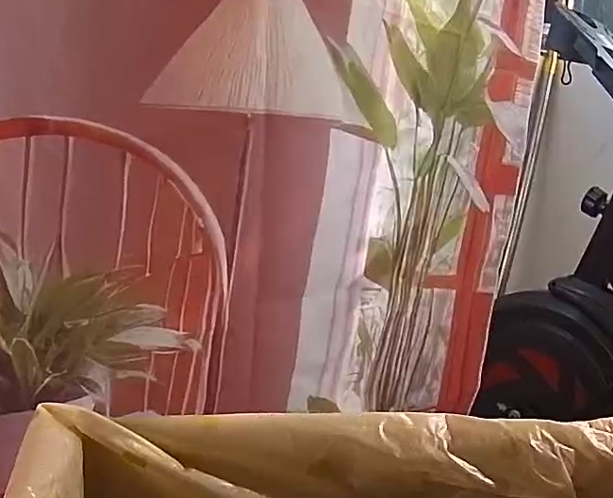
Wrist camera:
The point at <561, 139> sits 1.487 meters from the camera.
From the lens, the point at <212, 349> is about 0.705 meters away.
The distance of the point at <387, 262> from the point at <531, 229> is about 0.798 meters.
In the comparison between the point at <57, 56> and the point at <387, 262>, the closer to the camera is the point at <57, 56>.
